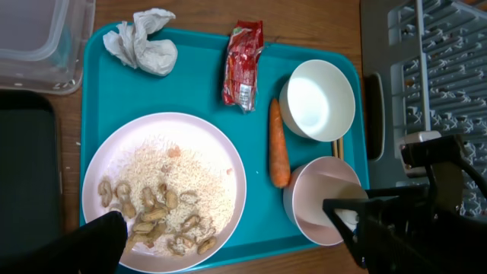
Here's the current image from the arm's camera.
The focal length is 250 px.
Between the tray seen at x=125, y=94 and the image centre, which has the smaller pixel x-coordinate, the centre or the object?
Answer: The object.
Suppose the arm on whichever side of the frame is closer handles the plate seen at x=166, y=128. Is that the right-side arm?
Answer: No.
